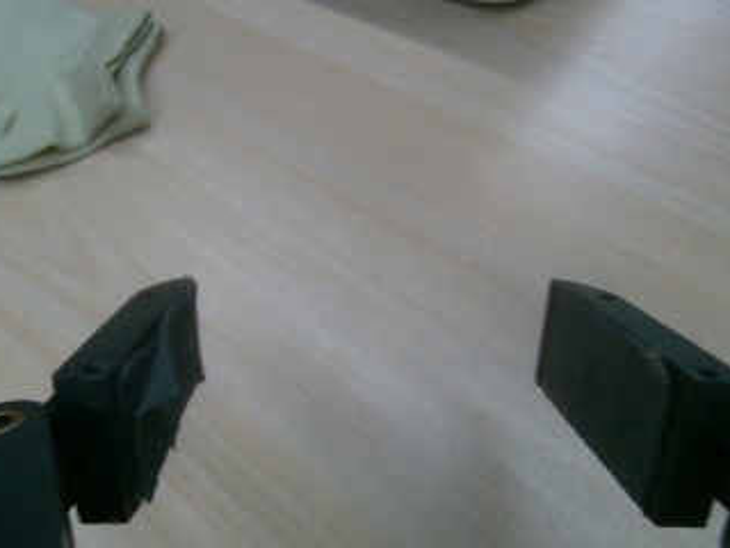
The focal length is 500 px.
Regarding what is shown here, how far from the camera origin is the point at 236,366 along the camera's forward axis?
0.135m

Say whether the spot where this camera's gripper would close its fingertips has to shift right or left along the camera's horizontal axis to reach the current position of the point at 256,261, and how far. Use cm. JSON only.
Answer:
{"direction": "left", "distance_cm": 3.3}

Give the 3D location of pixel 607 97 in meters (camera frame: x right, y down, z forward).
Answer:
(0.089, -0.066, 0.191)

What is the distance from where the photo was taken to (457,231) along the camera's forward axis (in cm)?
15.9

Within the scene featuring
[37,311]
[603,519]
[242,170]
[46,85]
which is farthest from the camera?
[46,85]

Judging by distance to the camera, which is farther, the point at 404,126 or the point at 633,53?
the point at 633,53

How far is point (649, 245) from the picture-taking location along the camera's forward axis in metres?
0.156

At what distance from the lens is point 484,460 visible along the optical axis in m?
0.123

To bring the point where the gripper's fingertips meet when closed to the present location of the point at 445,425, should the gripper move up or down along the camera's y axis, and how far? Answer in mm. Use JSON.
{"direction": "down", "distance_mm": 32}

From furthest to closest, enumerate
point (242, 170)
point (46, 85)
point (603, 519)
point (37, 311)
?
1. point (46, 85)
2. point (242, 170)
3. point (37, 311)
4. point (603, 519)

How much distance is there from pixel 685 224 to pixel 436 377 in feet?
0.307

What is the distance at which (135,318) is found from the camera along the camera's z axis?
0.077 m

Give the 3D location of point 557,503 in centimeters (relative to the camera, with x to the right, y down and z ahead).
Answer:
(4.4, 5.3, 11.8)

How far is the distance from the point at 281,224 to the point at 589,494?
0.112m

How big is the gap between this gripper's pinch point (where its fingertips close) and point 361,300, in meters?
0.033

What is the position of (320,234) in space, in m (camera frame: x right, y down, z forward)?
(-0.015, -0.013, 0.158)

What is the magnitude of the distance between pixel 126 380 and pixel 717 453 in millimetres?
75

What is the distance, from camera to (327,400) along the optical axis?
130mm

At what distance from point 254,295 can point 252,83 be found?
0.325ft

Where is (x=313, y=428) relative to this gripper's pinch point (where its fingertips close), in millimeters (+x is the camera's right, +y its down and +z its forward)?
(-12, 33, 14)

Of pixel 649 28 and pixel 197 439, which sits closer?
pixel 197 439

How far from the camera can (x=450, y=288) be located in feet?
0.486

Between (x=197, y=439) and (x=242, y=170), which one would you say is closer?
(x=197, y=439)

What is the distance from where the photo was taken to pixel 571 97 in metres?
0.191

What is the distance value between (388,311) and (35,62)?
197mm

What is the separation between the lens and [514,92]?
19.3 centimetres

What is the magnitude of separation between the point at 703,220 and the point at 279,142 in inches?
5.53
